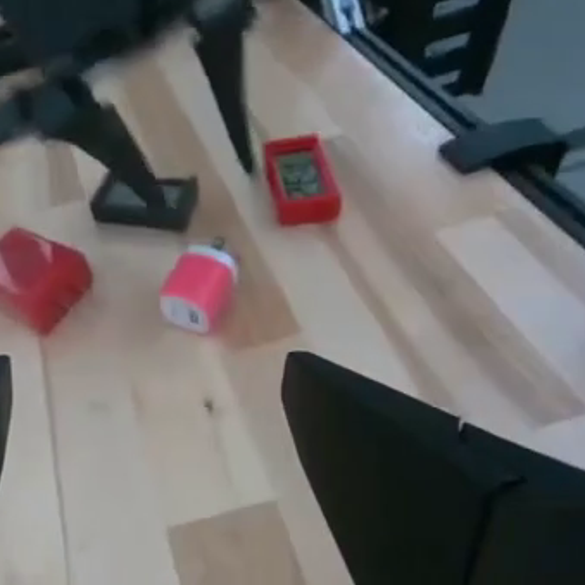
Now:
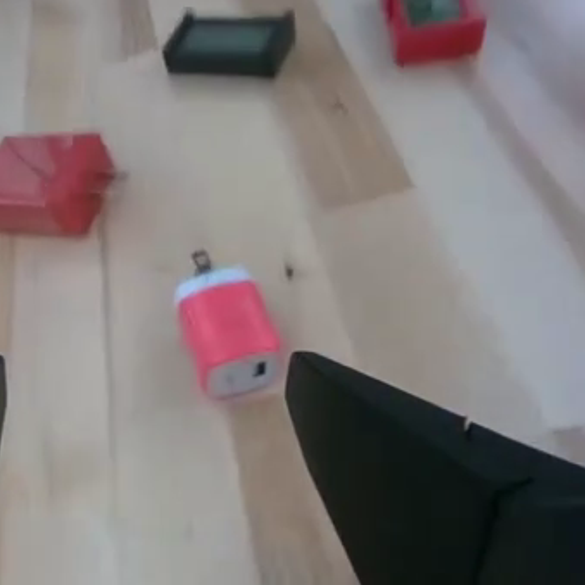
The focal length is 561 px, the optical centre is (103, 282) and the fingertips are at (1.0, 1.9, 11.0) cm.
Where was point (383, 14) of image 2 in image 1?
[266, 184]
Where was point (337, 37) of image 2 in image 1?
[233, 199]
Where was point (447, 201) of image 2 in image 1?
[327, 343]
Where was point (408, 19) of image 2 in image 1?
[284, 190]
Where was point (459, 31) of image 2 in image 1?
[323, 203]
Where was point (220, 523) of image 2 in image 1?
out of view
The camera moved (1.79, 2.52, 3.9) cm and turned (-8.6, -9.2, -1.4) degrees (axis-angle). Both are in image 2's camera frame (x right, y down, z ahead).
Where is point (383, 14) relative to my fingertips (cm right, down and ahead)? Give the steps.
Same point in image 1: (266, 184)
Lens distortion: small
Corrected for the turn = (266, 184) rotated by (8.6, 9.2, 1.4) degrees = (382, 90)
Disparity in y = 90 - 14 = 76 px
Pixels from centre = 90 - 282 = -192 px
Depth = (focal length * move down - pixels from centre * move ahead) / disparity = (561 * 2.52 - (-192) * 3.9) / 76 = (1413.72 - (-748.8)) / 76 = 2162.52 / 76 = 28.5 cm
Right of the camera: about 14.5 cm
Down from the camera: about -13.7 cm
Offset = (right, down, depth) - fingertips = (14.5, -13.7, 28.5) - (1.0, 1.9, 11.0) = (13.5, -15.6, 17.5) cm
Between the fingers? no
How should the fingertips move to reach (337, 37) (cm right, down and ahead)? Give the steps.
Same point in image 1: (233, 199)
Lens distortion: small
Corrected for the turn = (233, 199) rotated by (8.6, 9.2, 1.4) degrees = (343, 108)
Disparity in y = 108 - 37 = 71 px
Pixels from centre = 108 - 282 = -174 px
Depth = (focal length * move down - pixels from centre * move ahead) / disparity = (561 * 2.52 - (-174) * 3.9) / 71 = (1413.72 - (-678.6)) / 71 = 2092.32 / 71 = 29.5 cm
Right of the camera: about 12.4 cm
Down from the camera: about -13.0 cm
Offset = (right, down, depth) - fingertips = (12.4, -13.0, 29.5) - (1.0, 1.9, 11.0) = (11.4, -14.9, 18.5) cm
Between the fingers? no
